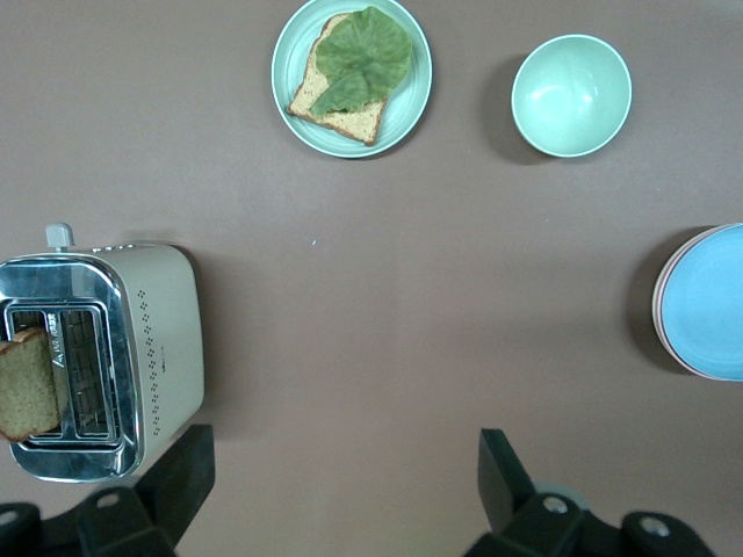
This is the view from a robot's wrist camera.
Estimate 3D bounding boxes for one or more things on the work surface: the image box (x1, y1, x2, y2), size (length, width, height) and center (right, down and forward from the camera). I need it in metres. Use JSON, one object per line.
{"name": "mint green bowl", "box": [512, 35, 632, 158], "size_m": [0.135, 0.129, 0.043], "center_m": [0.238, -0.217, 0.544]}

